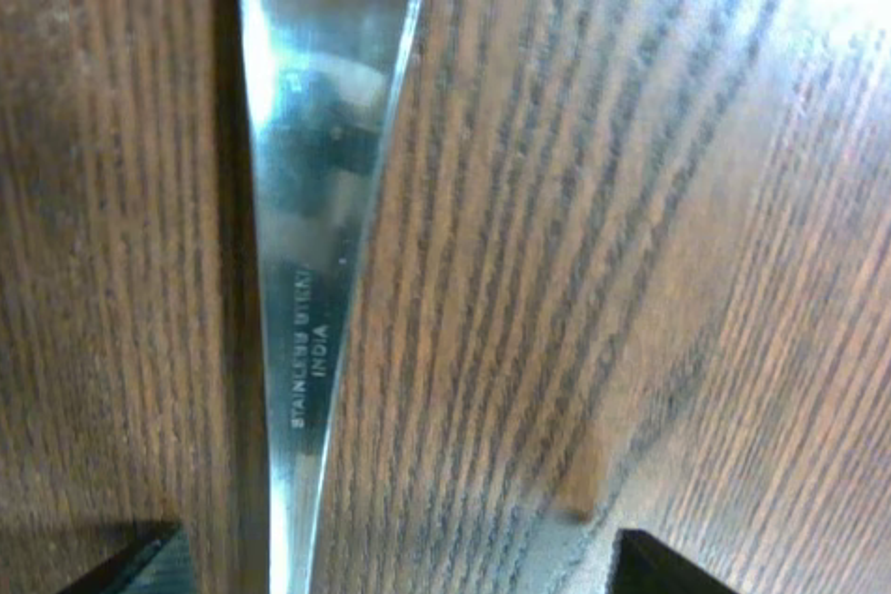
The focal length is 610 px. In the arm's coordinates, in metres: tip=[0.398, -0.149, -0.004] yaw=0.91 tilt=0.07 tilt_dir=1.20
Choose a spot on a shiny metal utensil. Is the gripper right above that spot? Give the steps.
Shiny metal utensil: pixel (326, 45)
Where the gripper would land: (390, 536)
Error right in the picture ≈ -0.007 m
Error up in the picture ≈ 0.073 m
Picture right, in the arm's axes = (cos(yaw), sin(yaw)) = (cos(0.91), sin(0.91)) = (0.614, 0.790)
Picture up, in the arm's axes = (-sin(yaw), cos(yaw)) = (-0.790, 0.614)
Move = error right · picture right + error up · picture up = -0.007 · (0.614, 0.790) + 0.073 · (-0.790, 0.614) = (-0.062, 0.039) m
Goal = tip + move = (0.398, -0.149) + (-0.062, 0.039) = (0.336, -0.110) m
Length of the move = √((-0.062)² + 0.039²) = 0.073 m
Lined up (within 0.02 m)? 0.073 ≥ 0.02, so no
